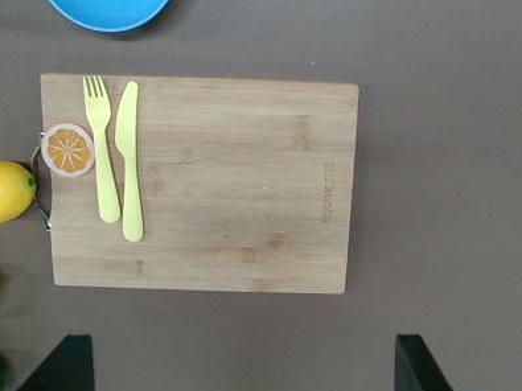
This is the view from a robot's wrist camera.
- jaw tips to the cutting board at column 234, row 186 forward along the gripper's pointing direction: 38.9 cm
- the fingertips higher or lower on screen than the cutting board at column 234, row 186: lower
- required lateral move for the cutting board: left
